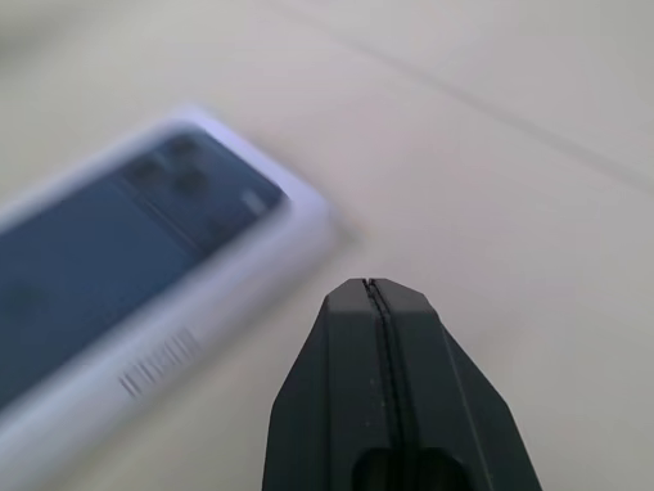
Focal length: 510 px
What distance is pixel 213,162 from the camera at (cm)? 19.9 centimeters
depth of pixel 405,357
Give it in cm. 6.7 centimeters
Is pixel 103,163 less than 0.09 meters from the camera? no
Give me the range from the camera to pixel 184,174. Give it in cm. 19.5 centimeters
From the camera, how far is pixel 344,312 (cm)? 7.6 centimeters
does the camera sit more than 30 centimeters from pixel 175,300 no
